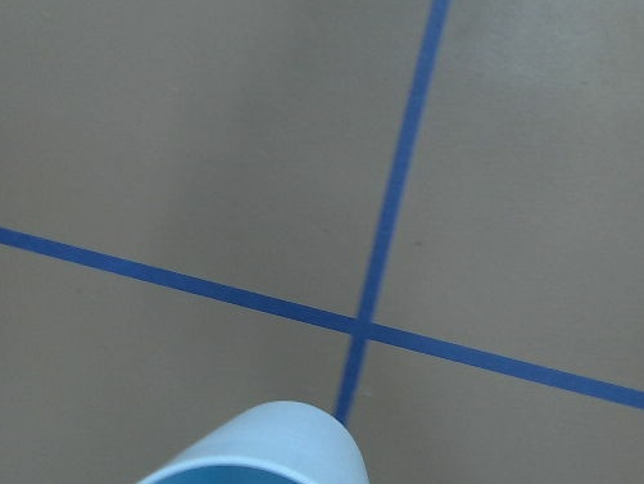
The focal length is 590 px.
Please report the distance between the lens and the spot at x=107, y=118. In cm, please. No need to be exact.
37 cm
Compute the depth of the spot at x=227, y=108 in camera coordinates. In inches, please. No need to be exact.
14 in
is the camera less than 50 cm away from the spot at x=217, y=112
yes
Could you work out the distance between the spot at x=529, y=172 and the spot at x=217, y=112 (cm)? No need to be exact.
19 cm
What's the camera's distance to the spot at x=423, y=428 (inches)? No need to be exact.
14 in
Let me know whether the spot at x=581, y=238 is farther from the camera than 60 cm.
no
